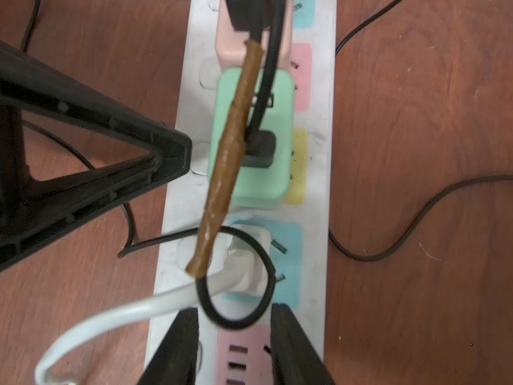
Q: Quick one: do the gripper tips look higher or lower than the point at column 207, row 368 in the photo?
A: Higher
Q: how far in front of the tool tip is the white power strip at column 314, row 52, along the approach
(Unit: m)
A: Approx. 0.089 m
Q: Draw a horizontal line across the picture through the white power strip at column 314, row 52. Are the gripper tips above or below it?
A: Below
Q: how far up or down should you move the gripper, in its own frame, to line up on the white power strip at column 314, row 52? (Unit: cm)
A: Up by 7.7 cm
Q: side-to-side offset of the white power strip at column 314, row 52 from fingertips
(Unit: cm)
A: Right by 3.7 cm
